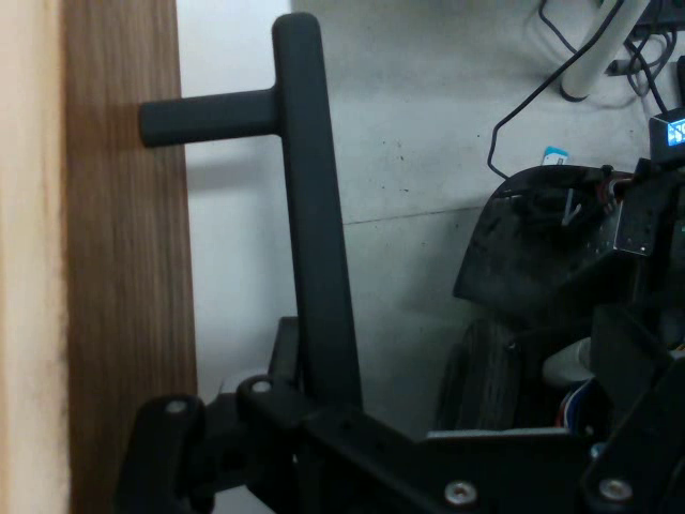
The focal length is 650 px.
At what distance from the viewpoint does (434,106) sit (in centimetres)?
92.3

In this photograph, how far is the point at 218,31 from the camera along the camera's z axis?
0.896 ft

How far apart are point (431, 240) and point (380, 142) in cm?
15.8

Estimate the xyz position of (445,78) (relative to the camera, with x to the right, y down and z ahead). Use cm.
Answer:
(14.7, -25.5, 93.3)

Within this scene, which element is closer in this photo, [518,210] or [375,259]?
[518,210]

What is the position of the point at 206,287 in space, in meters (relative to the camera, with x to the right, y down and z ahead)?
(-0.053, 0.012, 0.248)

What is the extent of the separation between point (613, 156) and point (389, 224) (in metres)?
0.329

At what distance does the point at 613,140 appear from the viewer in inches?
36.02

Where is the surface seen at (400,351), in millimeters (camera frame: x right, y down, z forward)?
(74, 124, 836)

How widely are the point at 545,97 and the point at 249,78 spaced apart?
0.760 m

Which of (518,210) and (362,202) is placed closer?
(518,210)

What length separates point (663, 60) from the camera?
0.975m

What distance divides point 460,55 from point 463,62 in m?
0.013

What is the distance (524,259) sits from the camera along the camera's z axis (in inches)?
26.16

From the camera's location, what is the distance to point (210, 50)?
0.888 ft

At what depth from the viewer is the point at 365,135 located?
913 mm

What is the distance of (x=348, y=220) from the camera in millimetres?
882

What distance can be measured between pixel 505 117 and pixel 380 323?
0.344 m

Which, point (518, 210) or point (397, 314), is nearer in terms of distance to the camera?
point (518, 210)

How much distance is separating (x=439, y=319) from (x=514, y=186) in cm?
23.5

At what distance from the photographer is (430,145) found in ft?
2.979
